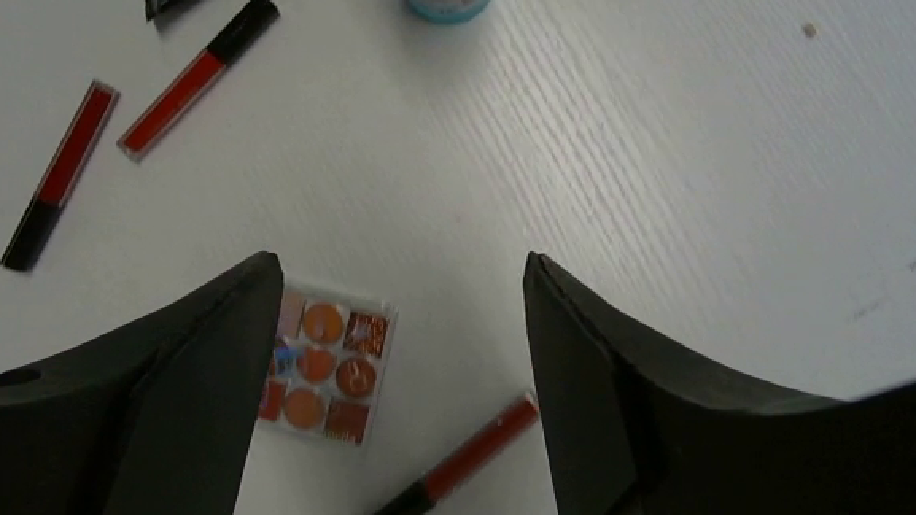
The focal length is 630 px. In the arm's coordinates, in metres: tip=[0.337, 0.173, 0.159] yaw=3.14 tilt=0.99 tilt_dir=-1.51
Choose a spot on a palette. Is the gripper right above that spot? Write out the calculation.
Palette: pixel (334, 337)
Going straight down, the gripper lands at: (445, 267)
Error right in the image: about -0.052 m
Error up in the image: about -0.033 m
Image right, in the arm's axes = (cos(yaw), sin(yaw)) = (cos(3.14), sin(3.14)) = (-1.000, 0.002)
Image up, in the arm's axes = (-sin(yaw), cos(yaw)) = (-0.002, -1.000)
Move = error right * image right + error up * image up = -0.052 * (-1.000, 0.002) + (-0.033) * (-0.002, -1.000) = (0.052, 0.033) m
Target = tip + move = (0.337, 0.173) + (0.052, 0.033) = (0.389, 0.206) m
Length of the move = sqrt(0.052^2 + 0.033^2) = 0.062 m
Lined up (within 0.02 m)? 0.062 >= 0.02, so no
